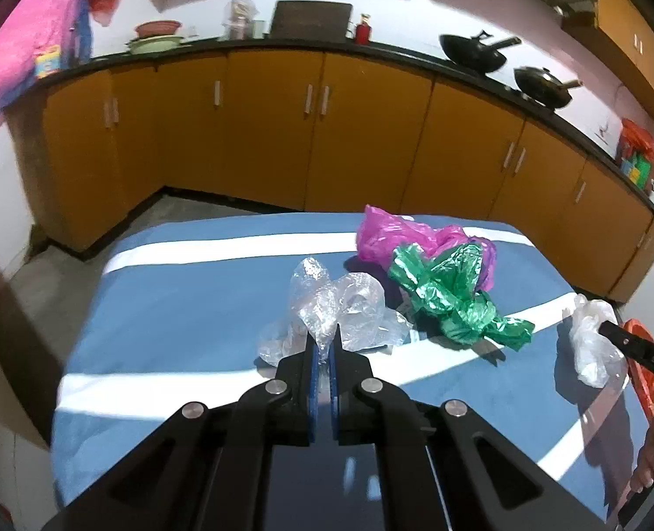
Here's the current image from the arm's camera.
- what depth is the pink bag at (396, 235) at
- Around 20.0 centimetres.
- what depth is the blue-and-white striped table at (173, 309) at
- Around 17.0 centimetres.
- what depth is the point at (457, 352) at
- Around 17.9 centimetres.
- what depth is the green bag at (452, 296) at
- Around 17.5 centimetres.
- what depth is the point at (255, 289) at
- Around 19.9 centimetres.
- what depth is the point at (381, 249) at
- Around 20.7 centimetres.
